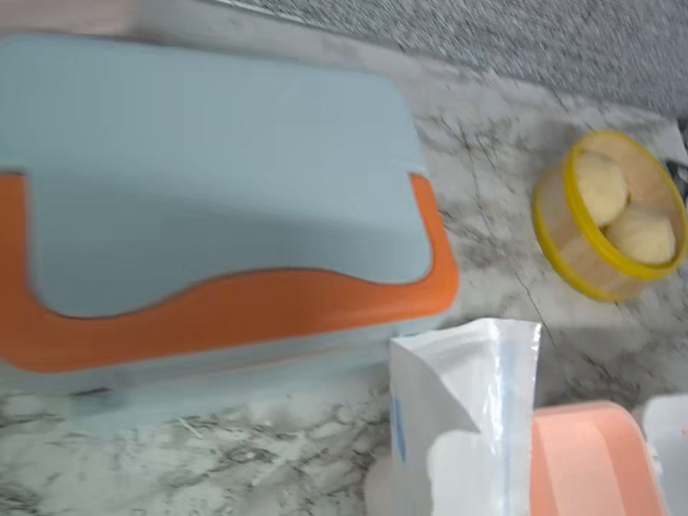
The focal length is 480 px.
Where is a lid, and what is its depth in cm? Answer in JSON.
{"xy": [206, 197], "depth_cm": 21.7}
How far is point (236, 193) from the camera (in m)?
0.224
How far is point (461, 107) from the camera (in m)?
0.528
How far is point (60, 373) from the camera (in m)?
0.183
